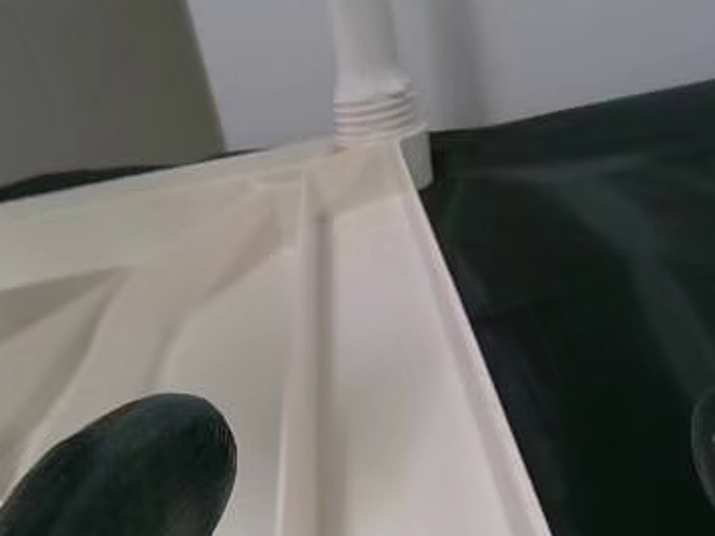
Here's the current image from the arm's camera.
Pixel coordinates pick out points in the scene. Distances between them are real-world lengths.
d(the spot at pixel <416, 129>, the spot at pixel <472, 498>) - 0.330 m
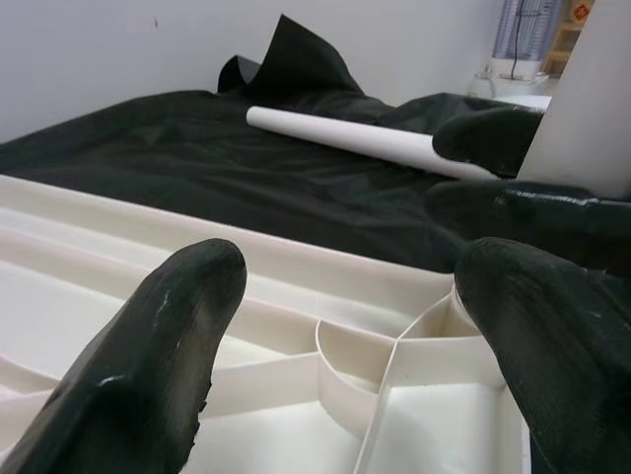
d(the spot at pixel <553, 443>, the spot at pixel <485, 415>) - 0.120 m
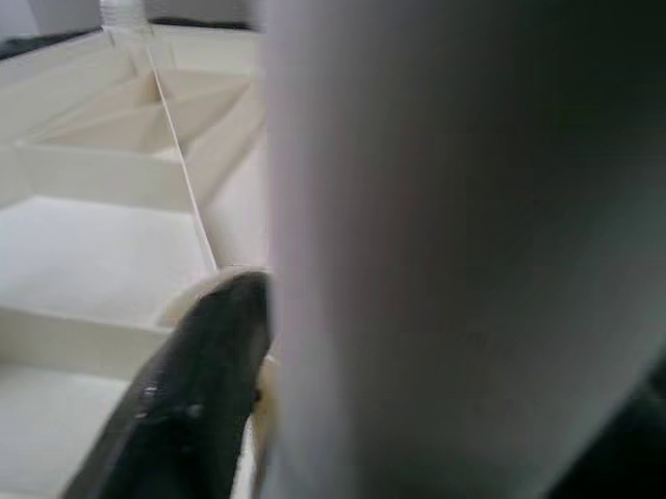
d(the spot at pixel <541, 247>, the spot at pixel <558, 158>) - 0.010 m
